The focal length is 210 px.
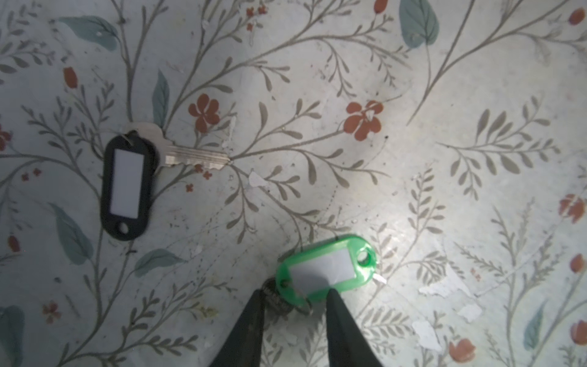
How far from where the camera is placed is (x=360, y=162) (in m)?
0.098

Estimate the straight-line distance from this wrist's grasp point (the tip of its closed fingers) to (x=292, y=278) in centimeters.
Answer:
1.0

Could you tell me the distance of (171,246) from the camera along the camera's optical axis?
10.3cm

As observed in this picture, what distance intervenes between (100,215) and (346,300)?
130mm

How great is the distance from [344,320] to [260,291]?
3.9 centimetres

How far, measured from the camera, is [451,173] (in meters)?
0.097

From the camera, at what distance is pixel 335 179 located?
9.9 cm

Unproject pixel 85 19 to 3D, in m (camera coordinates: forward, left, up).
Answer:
(0.100, 0.101, 0.074)

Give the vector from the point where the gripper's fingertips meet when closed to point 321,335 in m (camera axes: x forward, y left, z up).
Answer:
(0.009, -0.014, -0.020)

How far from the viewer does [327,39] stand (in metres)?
0.096

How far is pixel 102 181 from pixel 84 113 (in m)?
0.034

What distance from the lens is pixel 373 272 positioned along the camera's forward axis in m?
0.099

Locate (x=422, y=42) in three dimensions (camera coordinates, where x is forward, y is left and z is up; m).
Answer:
(0.095, -0.060, 0.061)

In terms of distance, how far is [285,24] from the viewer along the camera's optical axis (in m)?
0.097

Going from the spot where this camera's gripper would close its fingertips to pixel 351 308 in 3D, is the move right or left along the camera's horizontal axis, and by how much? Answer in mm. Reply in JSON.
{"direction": "right", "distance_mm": 29}

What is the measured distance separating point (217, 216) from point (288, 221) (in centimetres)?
3.5

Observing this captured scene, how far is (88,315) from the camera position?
0.106 m

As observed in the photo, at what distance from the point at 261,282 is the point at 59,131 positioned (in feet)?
0.403

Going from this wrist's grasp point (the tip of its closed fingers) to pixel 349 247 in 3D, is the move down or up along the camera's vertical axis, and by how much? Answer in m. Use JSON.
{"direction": "up", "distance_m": 0.023}

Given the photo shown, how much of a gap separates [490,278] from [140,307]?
0.571 feet

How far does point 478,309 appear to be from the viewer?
10.0cm

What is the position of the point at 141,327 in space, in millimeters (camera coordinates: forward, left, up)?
(106, 78, -69)
